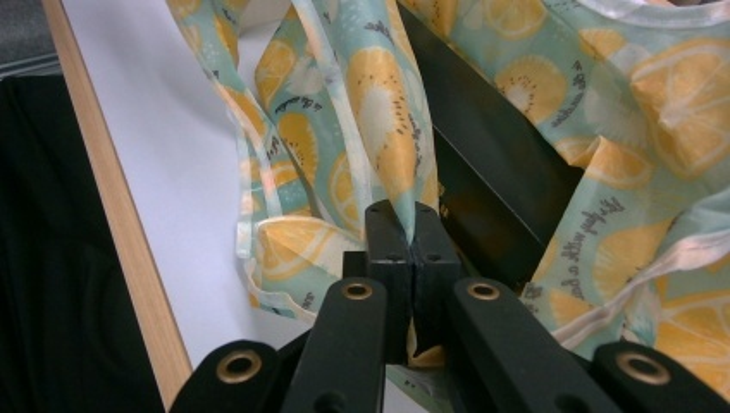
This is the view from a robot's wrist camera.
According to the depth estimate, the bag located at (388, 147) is 3.8 inches from the camera.
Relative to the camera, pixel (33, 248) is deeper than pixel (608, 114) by 3.4 inches.
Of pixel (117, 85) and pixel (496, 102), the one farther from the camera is pixel (117, 85).
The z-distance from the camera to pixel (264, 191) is 7.7 inches.
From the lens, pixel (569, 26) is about 6.7 inches away.
